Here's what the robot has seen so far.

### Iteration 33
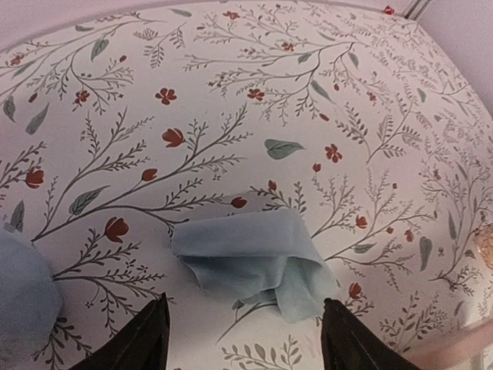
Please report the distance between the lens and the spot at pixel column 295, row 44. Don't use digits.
Twenty-six centimetres.
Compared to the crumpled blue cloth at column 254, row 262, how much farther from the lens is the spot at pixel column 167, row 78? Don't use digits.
Six centimetres.

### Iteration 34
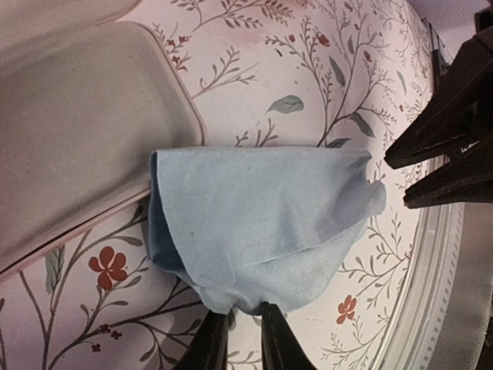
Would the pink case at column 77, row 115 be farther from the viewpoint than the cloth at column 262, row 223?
No.
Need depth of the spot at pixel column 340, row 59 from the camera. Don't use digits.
Seventeen centimetres.
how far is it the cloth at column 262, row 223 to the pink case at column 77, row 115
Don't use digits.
Nine centimetres.
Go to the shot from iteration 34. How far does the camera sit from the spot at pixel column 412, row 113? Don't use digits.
Twenty-two centimetres.
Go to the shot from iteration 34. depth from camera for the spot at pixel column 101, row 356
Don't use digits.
Eight centimetres.
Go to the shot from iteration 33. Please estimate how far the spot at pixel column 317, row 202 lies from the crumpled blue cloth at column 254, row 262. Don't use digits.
Seven centimetres.
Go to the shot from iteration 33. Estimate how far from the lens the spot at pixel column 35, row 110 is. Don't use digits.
Sixteen centimetres.
